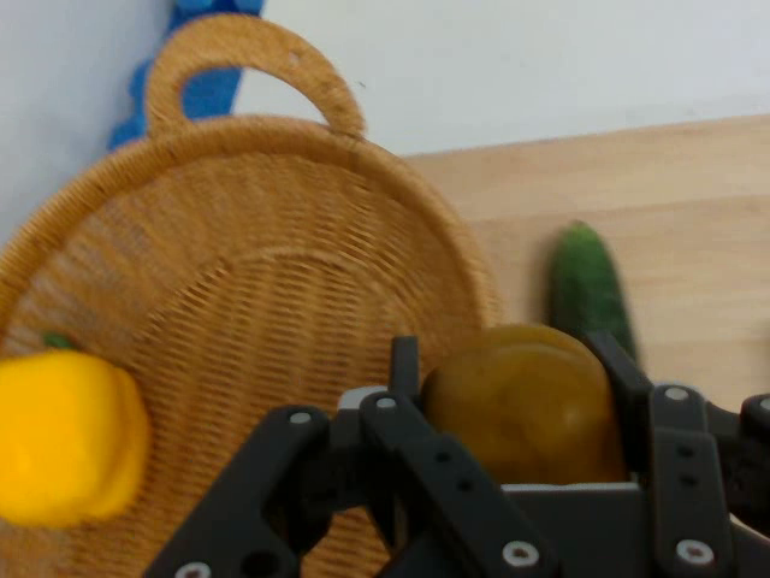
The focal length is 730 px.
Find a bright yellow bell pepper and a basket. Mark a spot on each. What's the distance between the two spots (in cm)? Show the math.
Bright yellow bell pepper: pixel (66, 438), depth ≈ 31.3 cm
Basket: pixel (242, 253), depth ≈ 39.5 cm
Difference across the image ≈ 10.2 cm
Depth difference = 39.5 - 31.3 = 8.2 cm
Distance = sqrt(difference across the image^2 + depth difference^2) = sqrt(10.2^2 + 8.2^2) = 13.1 cm
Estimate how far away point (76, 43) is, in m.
0.520
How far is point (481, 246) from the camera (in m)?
0.369
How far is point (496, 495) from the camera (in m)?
0.106
